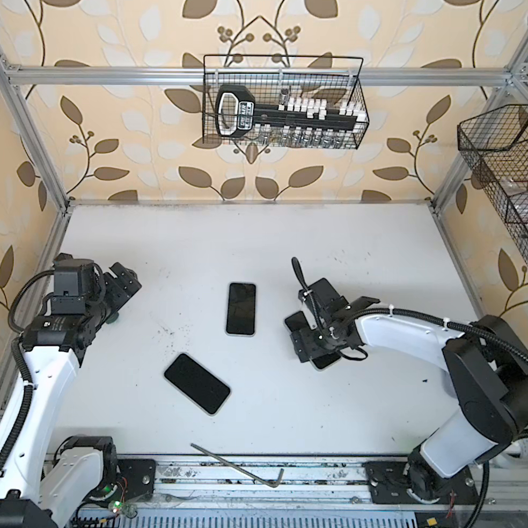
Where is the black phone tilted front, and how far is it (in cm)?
(200, 385), 86.9 cm
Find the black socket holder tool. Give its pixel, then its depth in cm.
(298, 122), 84.6 cm
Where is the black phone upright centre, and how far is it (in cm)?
(241, 307), 98.7 cm
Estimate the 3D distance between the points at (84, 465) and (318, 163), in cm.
92.6
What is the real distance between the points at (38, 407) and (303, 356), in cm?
55.2
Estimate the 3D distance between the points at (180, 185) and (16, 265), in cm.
50.3
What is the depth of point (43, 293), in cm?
105.3
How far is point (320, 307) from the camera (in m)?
0.75
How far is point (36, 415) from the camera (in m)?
0.46
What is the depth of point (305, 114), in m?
0.83
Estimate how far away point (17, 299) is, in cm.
70.6
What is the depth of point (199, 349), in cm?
92.8
